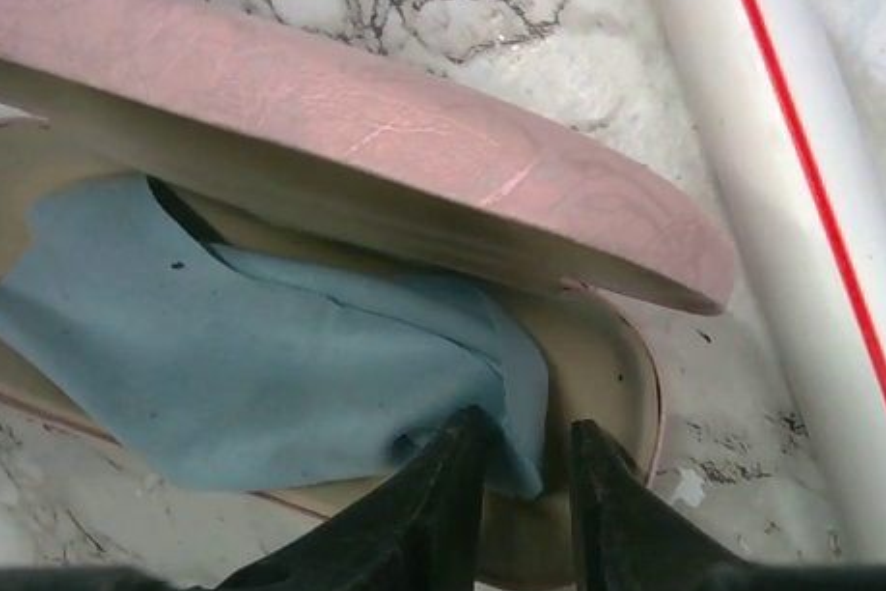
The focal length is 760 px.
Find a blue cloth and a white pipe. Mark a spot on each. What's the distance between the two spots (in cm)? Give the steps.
Blue cloth: pixel (249, 371), depth: about 15.4 cm
White pipe: pixel (776, 122), depth: about 12.3 cm
Gap across the image: about 10.7 cm
Depth gap = 15.4 - 12.3 = 3.1 cm
Straight-line distance = sqrt(gap across the image^2 + depth gap^2) = sqrt(10.7^2 + 3.1^2) = 11.1 cm
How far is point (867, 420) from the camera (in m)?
0.12
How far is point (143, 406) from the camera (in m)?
0.16
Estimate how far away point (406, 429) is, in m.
0.15
